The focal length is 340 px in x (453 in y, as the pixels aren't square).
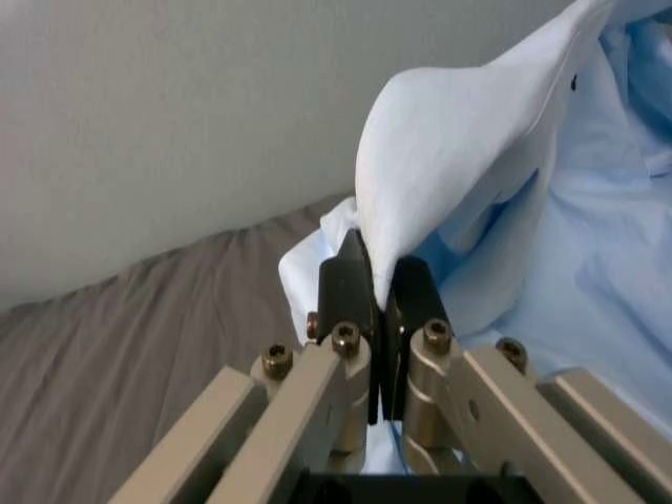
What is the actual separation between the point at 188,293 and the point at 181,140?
0.554ft

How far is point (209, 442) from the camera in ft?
0.210

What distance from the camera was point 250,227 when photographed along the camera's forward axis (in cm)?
58.4

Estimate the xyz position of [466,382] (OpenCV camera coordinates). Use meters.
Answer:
(0.031, 0.023, 0.079)

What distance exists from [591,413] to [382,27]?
0.405 metres

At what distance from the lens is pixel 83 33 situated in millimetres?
406

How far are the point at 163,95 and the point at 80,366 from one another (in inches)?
12.93

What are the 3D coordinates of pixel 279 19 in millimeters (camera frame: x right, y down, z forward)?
(-63, -207, 400)

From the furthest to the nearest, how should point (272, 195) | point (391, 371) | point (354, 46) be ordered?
point (272, 195)
point (354, 46)
point (391, 371)

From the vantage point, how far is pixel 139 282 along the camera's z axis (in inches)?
23.18

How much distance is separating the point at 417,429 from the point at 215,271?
1.514 feet

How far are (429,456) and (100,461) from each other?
0.455m

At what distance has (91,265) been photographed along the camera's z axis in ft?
2.176

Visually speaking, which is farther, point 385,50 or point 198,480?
point 385,50

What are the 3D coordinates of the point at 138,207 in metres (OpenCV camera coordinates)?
(-0.332, -0.059, 0.576)

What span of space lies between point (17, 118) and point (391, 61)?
0.519 metres

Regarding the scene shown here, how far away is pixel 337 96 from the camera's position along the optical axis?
0.457 metres

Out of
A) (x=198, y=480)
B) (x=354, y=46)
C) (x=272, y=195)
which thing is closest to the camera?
(x=198, y=480)

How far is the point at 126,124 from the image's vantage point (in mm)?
481

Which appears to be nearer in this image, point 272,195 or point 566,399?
point 566,399

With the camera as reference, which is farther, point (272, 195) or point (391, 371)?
point (272, 195)

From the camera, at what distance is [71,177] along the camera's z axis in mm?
538

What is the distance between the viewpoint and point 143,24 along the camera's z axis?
0.400 metres
